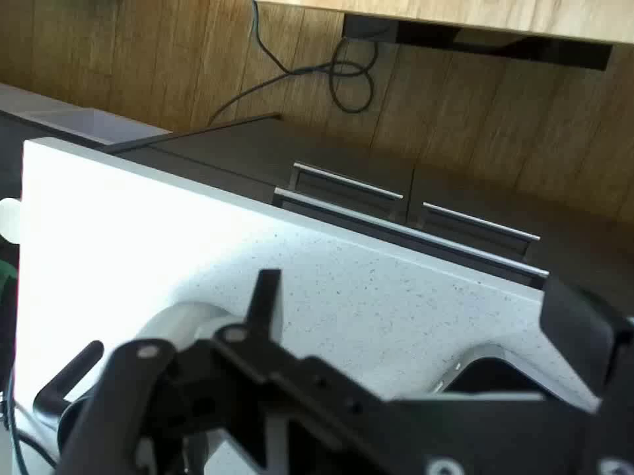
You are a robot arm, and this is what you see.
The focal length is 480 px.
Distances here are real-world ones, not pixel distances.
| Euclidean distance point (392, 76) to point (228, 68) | 0.47 meters |
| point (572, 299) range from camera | 0.14 meters |
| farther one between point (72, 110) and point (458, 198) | point (72, 110) |
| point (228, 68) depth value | 1.41 meters |
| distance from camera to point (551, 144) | 1.28 meters |
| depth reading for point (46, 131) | 1.01 meters |
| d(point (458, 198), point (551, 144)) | 0.42 meters |
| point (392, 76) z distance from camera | 1.31 meters |
